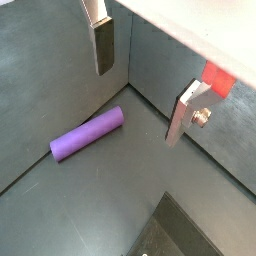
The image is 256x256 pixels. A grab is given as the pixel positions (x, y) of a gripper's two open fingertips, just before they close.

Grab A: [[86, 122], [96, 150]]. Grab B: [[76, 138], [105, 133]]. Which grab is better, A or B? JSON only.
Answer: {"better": "A", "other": "too_narrow"}

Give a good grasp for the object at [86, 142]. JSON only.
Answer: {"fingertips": [[79, 124], [86, 160]]}

